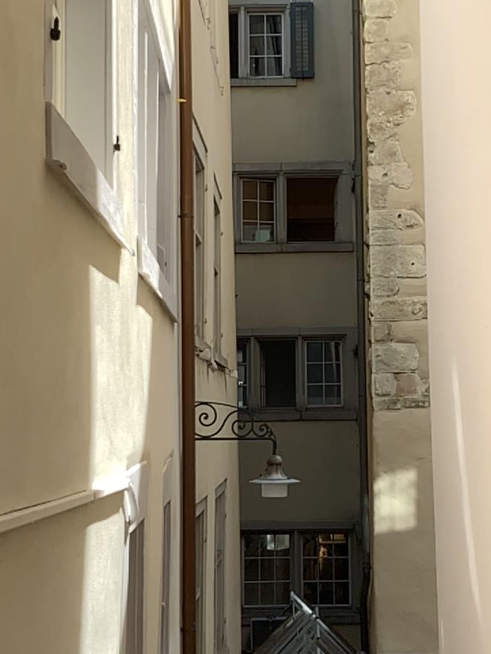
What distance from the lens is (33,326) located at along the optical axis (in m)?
2.94

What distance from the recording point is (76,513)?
135 inches

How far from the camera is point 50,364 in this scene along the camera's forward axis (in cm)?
313

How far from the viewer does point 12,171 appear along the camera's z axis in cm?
267
